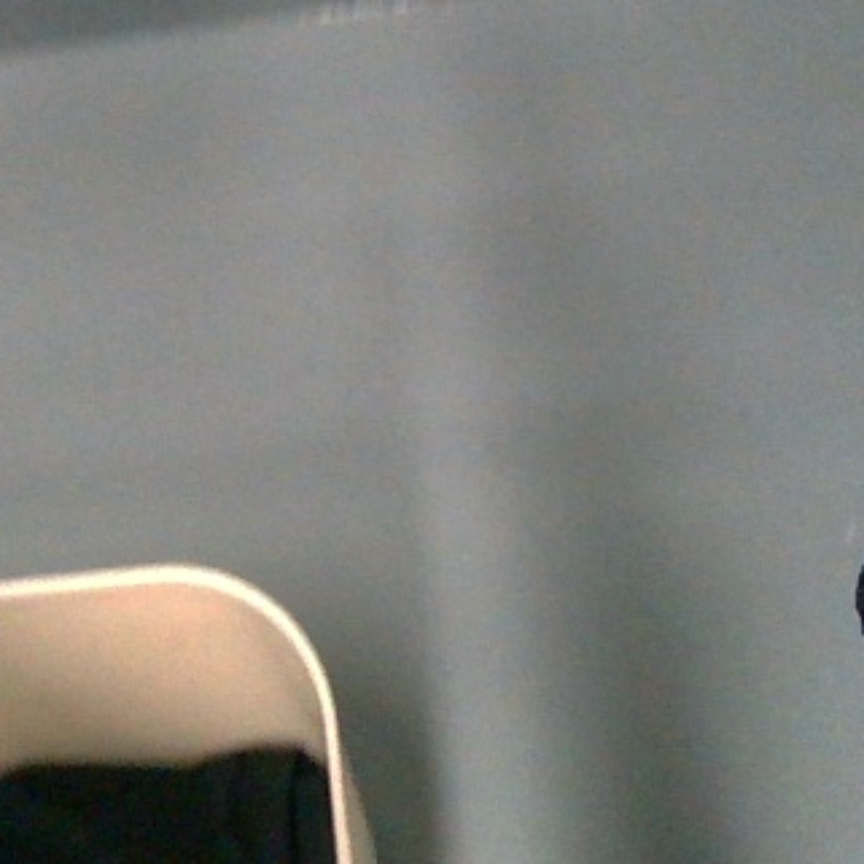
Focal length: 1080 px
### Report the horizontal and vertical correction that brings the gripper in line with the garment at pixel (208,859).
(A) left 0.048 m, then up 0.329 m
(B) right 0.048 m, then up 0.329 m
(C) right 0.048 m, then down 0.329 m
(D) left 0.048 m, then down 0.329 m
(D) left 0.048 m, then down 0.329 m

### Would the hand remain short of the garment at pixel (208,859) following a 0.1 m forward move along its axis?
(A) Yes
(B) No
(A) Yes

